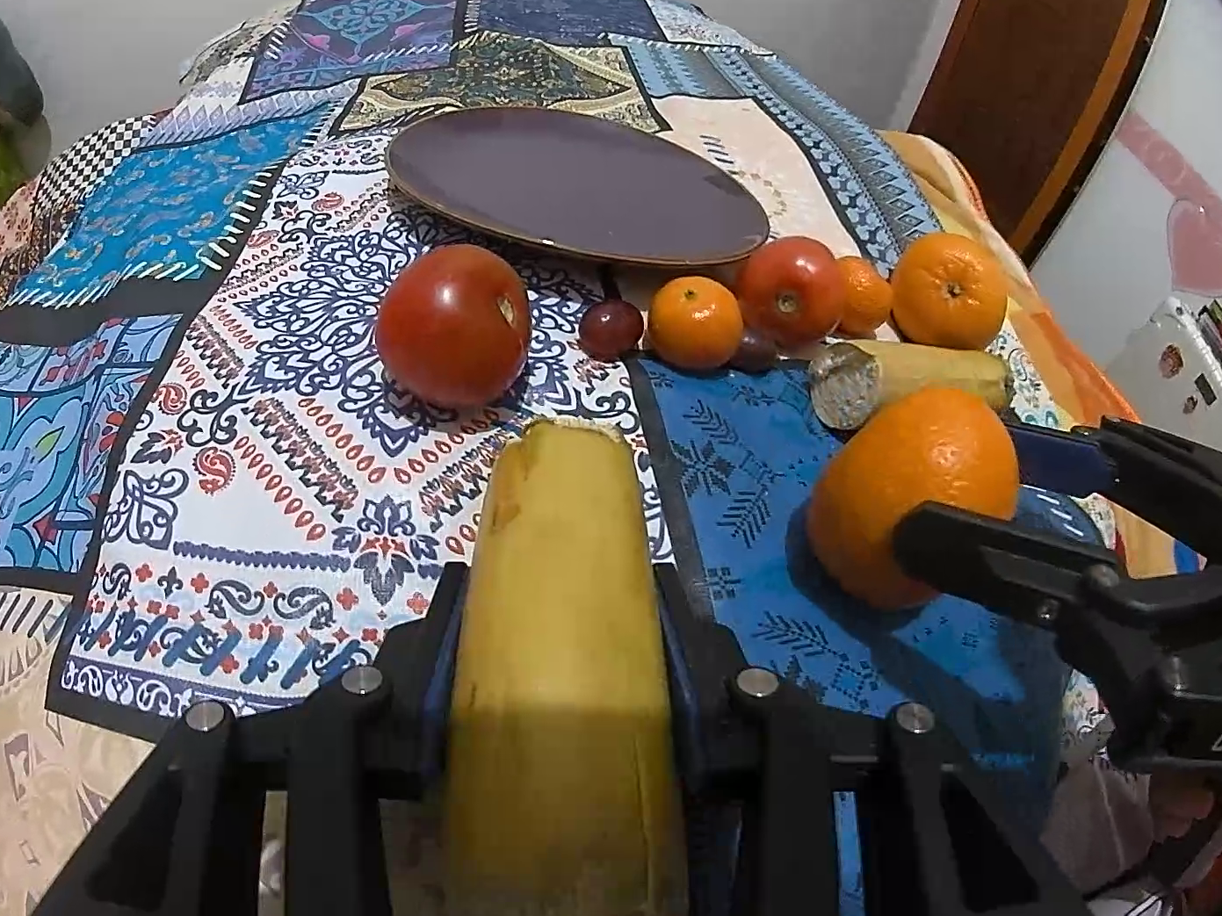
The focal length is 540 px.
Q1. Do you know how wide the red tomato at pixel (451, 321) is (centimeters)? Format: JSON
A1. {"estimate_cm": 4.3}

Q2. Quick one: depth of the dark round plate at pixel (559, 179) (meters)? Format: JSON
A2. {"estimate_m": 0.256}

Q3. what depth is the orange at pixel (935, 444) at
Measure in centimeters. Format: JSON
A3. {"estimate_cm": 10.2}

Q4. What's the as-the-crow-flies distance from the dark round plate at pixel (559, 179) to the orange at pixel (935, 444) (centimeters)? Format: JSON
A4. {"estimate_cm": 22.3}

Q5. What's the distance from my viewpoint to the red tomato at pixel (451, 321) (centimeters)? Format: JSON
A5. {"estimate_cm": 13.6}

